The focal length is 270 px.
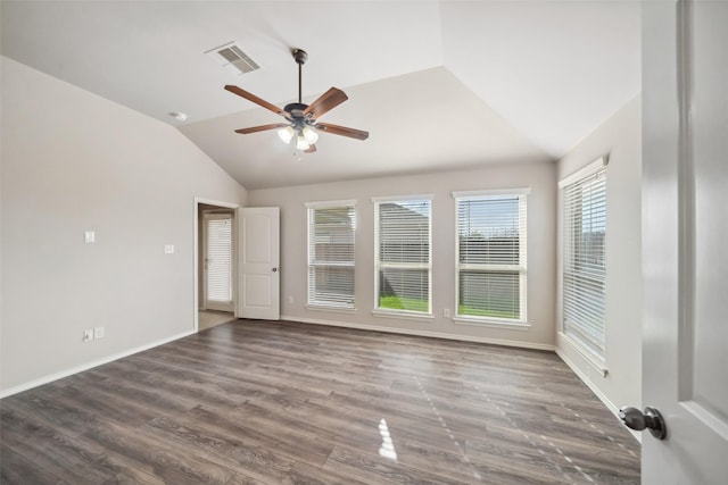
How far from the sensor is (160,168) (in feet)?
12.1

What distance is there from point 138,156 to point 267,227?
1.98 meters

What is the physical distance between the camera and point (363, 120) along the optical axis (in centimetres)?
314

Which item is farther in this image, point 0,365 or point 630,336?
point 0,365

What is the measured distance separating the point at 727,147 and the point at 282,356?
359 centimetres

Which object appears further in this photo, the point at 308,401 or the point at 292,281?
the point at 292,281

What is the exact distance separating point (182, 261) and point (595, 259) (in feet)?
16.4

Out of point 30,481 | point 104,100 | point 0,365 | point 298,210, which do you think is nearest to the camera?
point 30,481

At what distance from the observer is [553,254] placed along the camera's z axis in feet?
11.2

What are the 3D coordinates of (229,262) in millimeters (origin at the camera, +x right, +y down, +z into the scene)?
(-2651, 403, 5402)

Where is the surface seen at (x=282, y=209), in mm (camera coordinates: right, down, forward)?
(-1455, -590, 4914)

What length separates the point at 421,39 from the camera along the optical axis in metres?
2.04

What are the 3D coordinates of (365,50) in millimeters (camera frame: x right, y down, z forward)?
(14, -1535, 2193)

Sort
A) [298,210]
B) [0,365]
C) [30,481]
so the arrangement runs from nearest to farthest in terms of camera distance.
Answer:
1. [30,481]
2. [0,365]
3. [298,210]

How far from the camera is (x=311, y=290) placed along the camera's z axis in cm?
477

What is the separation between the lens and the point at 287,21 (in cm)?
194

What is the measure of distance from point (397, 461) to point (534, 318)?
2.67m

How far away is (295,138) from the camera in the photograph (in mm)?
2205

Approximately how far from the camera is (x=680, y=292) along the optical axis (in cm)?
55

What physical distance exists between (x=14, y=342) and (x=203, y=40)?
10.4 ft

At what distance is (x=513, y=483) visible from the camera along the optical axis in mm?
1562

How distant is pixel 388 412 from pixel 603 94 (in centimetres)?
291

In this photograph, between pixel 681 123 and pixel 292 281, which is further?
pixel 292 281
